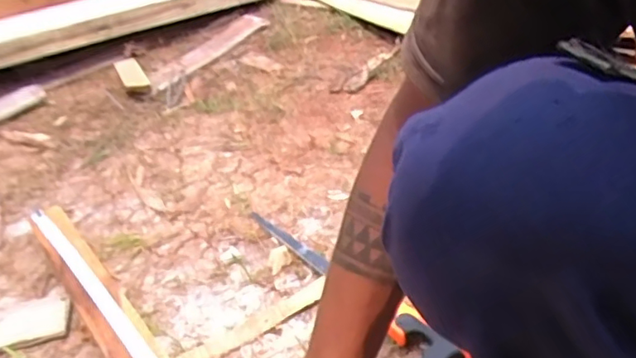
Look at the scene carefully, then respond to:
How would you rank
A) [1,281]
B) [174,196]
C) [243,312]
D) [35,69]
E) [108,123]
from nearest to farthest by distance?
[243,312] → [1,281] → [174,196] → [108,123] → [35,69]

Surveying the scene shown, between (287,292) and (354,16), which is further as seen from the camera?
(354,16)

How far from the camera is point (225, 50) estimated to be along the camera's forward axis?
5.234ft

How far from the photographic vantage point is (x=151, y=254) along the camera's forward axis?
952 millimetres

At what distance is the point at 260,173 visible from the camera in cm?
112.1

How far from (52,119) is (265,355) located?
96.4 centimetres

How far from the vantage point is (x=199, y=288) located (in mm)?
881

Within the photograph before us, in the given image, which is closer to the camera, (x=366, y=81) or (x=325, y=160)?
(x=325, y=160)

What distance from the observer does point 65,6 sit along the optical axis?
1596 millimetres

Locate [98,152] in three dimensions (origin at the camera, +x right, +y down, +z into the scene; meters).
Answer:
(-0.492, -0.060, 1.249)

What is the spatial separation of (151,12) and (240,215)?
87.9 cm

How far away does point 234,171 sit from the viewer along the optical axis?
112.1 centimetres

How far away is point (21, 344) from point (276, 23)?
47.40 inches

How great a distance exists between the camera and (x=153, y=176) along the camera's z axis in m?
1.14

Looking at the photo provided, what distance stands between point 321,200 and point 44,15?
1.05m

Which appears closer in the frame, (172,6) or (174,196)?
(174,196)

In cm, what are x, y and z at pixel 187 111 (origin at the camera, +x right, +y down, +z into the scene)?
(-31.7, -16.4, 135.0)

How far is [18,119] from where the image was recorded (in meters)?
1.40

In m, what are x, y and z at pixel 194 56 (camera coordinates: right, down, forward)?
(-0.351, -0.346, 1.577)

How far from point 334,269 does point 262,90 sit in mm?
1013

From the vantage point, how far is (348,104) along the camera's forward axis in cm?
129.7

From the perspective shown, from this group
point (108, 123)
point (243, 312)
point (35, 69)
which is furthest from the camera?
point (35, 69)

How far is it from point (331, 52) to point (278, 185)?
571 mm
